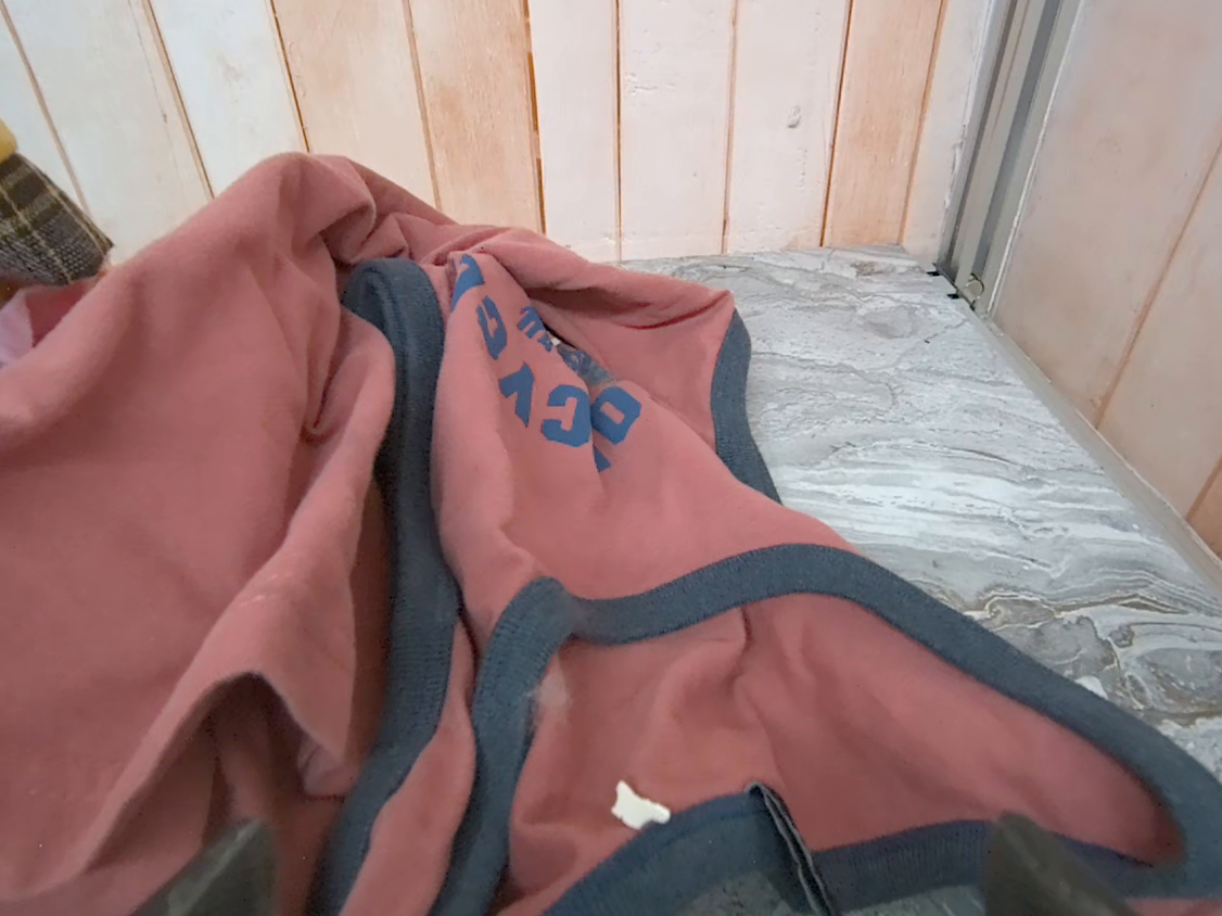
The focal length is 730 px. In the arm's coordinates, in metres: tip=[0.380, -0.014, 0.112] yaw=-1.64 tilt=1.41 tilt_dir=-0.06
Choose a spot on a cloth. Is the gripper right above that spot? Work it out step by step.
Cloth: pixel (123, 664)
Spot straight below the gripper: below the picture
Gap right in the picture ≈ -0.091 m
Gap up in the picture ≈ 0.040 m
Picture right, in the arm's axes = (cos(yaw), sin(yaw)) = (cos(-1.64), sin(-1.64)) = (-0.069, -0.998)
Picture up, in the arm's axes = (-sin(yaw), cos(yaw)) = (0.998, -0.069)
Move = gap right · picture right + gap up · picture up = -0.091 · (-0.069, -0.998) + 0.040 · (0.998, -0.069) = (0.046, 0.088) m
Goal = tip + move = (0.380, -0.014) + (0.046, 0.088) = (0.426, 0.074) m
Length of the move = √(0.046² + 0.088²) = 0.099 m
Lined up (within 0.02 m)? 0.099 ≥ 0.02, so no
